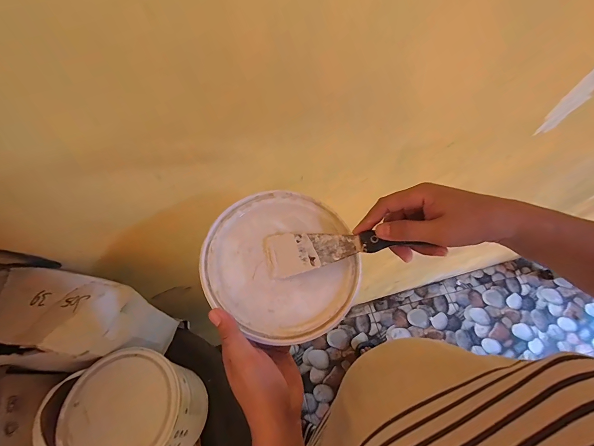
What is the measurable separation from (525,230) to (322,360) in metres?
1.233

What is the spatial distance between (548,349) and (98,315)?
1778 mm

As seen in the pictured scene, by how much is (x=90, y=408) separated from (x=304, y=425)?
3.221 ft

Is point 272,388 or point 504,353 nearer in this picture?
point 272,388

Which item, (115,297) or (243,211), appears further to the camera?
(115,297)

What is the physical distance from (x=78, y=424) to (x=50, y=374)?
91 millimetres

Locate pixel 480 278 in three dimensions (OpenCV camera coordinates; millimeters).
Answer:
(919, 278, 1510)

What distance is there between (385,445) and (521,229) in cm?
24.0

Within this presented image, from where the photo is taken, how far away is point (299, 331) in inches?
12.35

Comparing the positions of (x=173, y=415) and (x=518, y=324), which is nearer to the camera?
(x=173, y=415)

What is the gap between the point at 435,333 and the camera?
1415mm

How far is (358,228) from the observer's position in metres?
0.341

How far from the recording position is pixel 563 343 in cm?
138.0

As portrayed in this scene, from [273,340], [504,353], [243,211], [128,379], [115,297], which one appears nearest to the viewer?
[273,340]

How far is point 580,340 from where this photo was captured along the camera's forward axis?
1.394m

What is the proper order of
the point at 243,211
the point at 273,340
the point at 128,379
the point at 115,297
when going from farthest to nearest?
1. the point at 128,379
2. the point at 115,297
3. the point at 243,211
4. the point at 273,340

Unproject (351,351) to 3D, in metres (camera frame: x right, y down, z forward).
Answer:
(0.247, 0.583, 1.363)

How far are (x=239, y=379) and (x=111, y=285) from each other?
0.297 meters

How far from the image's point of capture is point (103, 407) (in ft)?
1.582

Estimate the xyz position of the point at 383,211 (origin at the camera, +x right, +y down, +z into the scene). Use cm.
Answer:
(9.4, -1.2, 32.8)

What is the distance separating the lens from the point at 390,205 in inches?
12.79

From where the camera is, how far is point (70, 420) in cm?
46.2

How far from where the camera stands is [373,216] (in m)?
0.333
